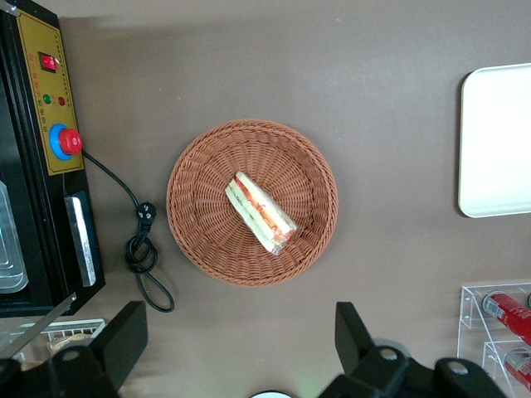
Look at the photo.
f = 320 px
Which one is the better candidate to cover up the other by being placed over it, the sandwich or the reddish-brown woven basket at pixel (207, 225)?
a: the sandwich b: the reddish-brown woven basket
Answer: b: the reddish-brown woven basket
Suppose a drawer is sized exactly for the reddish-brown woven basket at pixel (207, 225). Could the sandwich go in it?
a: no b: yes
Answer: b: yes
